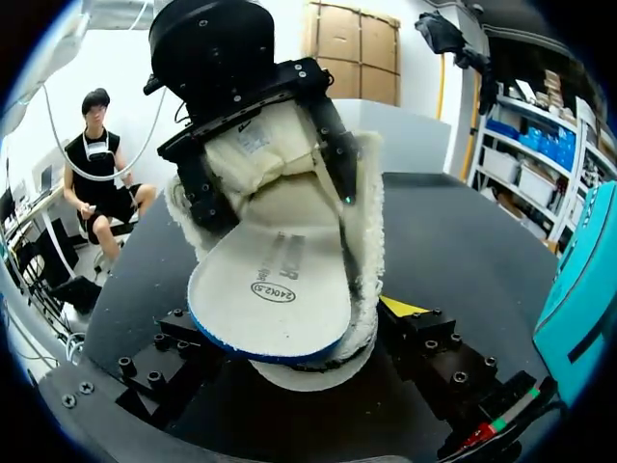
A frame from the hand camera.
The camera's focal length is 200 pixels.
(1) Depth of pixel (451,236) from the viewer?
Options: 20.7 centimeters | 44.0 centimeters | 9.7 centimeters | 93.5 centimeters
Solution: 20.7 centimeters
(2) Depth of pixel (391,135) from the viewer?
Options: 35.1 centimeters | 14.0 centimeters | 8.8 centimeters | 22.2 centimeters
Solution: 35.1 centimeters
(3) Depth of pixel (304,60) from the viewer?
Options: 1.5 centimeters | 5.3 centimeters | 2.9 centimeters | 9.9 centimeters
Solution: 9.9 centimeters
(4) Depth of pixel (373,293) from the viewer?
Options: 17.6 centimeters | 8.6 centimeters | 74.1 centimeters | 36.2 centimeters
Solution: 8.6 centimeters
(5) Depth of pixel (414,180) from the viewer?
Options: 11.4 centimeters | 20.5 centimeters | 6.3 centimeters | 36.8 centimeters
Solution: 36.8 centimeters
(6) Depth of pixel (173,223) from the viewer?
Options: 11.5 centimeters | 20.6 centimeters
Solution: 20.6 centimeters
